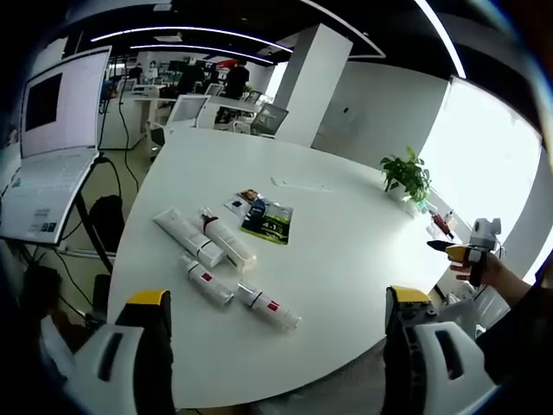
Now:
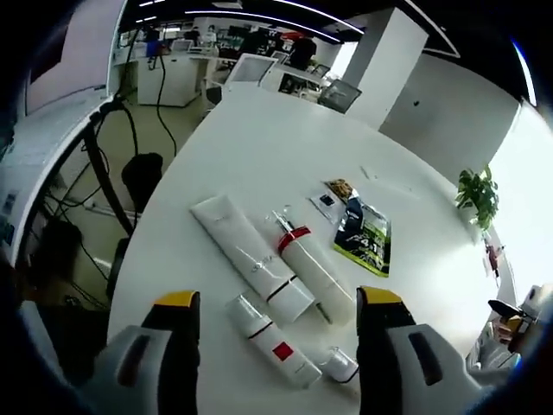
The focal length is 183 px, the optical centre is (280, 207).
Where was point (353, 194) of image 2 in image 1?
[258, 197]
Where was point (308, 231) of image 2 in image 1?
[216, 218]
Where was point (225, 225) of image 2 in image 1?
[173, 222]
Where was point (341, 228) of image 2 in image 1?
[247, 218]
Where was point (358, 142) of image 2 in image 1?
[273, 159]
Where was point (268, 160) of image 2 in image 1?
[197, 185]
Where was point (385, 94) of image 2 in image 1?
[315, 108]
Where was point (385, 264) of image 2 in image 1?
[284, 237]
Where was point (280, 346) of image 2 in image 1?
[204, 274]
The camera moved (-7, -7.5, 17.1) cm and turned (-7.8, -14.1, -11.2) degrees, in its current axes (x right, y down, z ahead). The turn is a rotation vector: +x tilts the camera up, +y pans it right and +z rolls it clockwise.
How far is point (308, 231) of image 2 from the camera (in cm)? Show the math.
In image 1: (216, 218)
Lens distortion: small
Without the rotation = (216, 218) rotated by (7.8, 14.1, 11.2) degrees = (265, 185)
Parallax in y = 185 - 231 = -46 px
Pixels from centre = 185 - 207 = -22 px
Depth = (focal length * move down - pixels from centre * move ahead) / parallax = (183 * (-7.5) - (-22) * 17.1) / (-46) = (-1372.5 - (-376.2)) / (-46) = -996.3 / (-46) = 21.7 cm
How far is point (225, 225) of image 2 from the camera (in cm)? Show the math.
In image 1: (173, 222)
Lens distortion: too large to triangulate
Estimated depth ≈ 22.1 cm
